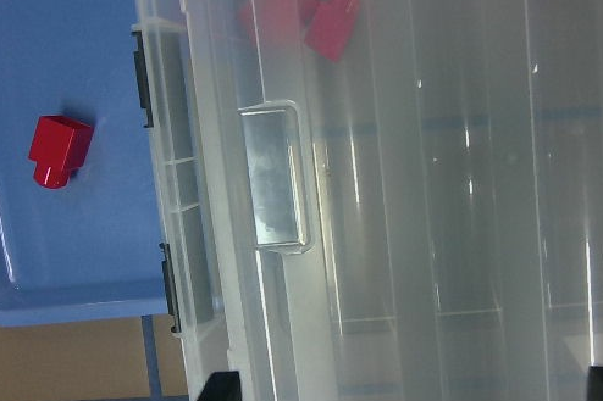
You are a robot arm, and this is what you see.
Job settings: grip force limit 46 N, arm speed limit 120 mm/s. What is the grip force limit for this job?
46 N
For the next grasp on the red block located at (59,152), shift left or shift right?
Left.
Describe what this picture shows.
A red block lies on a blue tray next to a large clear plastic container with dark latches, and more red shapes show through the plastic near the top.
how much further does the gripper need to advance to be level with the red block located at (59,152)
Approx. 0.307 m.
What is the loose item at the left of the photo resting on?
It is resting on a smooth blue plastic surface that looks like a tray.
